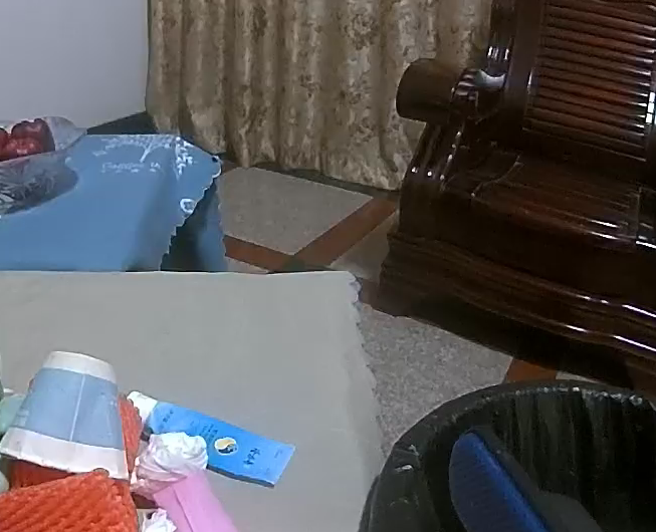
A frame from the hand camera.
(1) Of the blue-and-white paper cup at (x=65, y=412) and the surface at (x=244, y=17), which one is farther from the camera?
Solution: the surface at (x=244, y=17)
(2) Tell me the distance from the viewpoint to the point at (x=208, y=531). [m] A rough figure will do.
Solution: ~0.4 m
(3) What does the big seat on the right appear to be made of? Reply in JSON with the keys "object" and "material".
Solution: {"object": "seat", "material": "wood"}
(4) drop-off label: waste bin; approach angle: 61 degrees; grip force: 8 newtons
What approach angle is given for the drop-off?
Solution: The approach angle given is 61 degrees.
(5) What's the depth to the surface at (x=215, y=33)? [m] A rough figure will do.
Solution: ~2.4 m
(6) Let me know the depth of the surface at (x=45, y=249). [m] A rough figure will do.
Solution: ~0.7 m
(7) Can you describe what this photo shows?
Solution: The photo shows a room with two cloth-covered surfaces, one pale and one blue, beside a dark, glossy carved wooden seat. An upside-down paper cup, a blue tube, orange netting and some crumpled bits lie on the pale cloth, and a glass bowl of red fruit sits on the blue one. Behind them are patterned curtains and a speckled floor with reddish-brown bands, and a black rounded object with a blue part fills the lower right corner.
